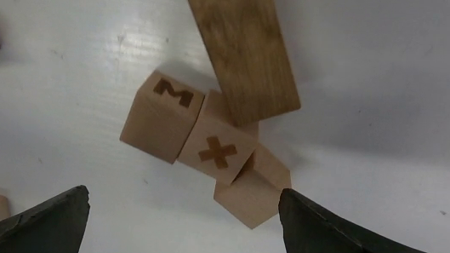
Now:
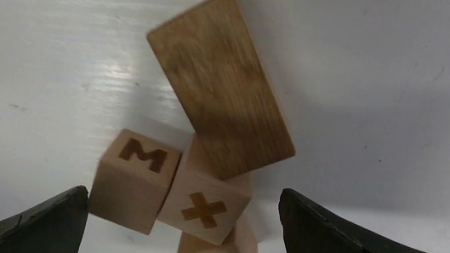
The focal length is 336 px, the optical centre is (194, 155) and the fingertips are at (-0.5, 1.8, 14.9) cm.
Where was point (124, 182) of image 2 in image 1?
[157, 113]
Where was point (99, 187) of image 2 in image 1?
[134, 117]
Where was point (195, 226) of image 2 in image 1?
[209, 166]
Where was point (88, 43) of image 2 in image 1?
[128, 0]
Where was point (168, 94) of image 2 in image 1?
[194, 51]
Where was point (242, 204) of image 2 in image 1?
[250, 147]
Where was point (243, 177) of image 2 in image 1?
[255, 124]
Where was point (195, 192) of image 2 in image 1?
[211, 136]
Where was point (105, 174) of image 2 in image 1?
[141, 104]
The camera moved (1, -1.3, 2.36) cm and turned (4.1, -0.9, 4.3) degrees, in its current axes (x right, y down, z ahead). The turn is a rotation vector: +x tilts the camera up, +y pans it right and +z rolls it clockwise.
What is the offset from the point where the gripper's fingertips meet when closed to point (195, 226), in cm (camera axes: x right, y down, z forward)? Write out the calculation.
Match in image 1: (209, 166)
Lens distortion: small
Without the rotation = (209, 166) rotated by (-4.1, 0.9, -4.3) degrees = (216, 189)
Parallax in y = 189 − 226 = -37 px
Pixels from centre = 189 − 155 = 34 px
Depth = (focal length × move down − pixels from centre × move ahead) / parallax = (336 × (-1.3) − 34 × 2.36) / (-37) = (-436.8 − 80.24) / (-37) = -517.04 / (-37) = 14.0 cm
Right of the camera = (x − centre x) × depth / focal length = (195 − 194) × 14.0 / 336 = 0.0 cm
Down from the camera = (y − centre y) × depth / focal length = (226 − 155) × 14.0 / 336 = 3.0 cm
From the fingertips = (right, down, depth) − fingertips = (0.0, 3.0, 14.0) − (-0.5, 1.8, 14.9) = (0.5, 1.2, -0.9) cm
If I closed now, would that point be between the fingertips? yes
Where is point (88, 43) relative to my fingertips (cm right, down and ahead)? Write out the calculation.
Match in image 1: (128, 0)
Lens distortion: small
Without the rotation = (128, 0) rotated by (-4.1, 0.9, -4.3) degrees = (125, 34)
Parallax in x = 125 − 88 = 37 px
Pixels from centre = 125 − 194 = -69 px
Depth = (focal length × move right − pixels from centre × move ahead) / parallax = (336 × 1 − (-69) × 2.36) / 37 = (336 − (-162.84)) / 37 = 498.84 / 37 = 13.5 cm
Right of the camera = (x − centre x) × depth / focal length = (88 − 194) × 13.5 / 336 = -4.3 cm
Down from the camera = (y − centre y) × depth / focal length = (43 − 155) × 13.5 / 336 = -4.5 cm
From the fingertips = (right, down, depth) − fingertips = (-4.3, -4.5, 13.5) − (-0.5, 1.8, 14.9) = (-3.8, -6.3, -1.4) cm
If I closed now, would that point be between the fingertips? no
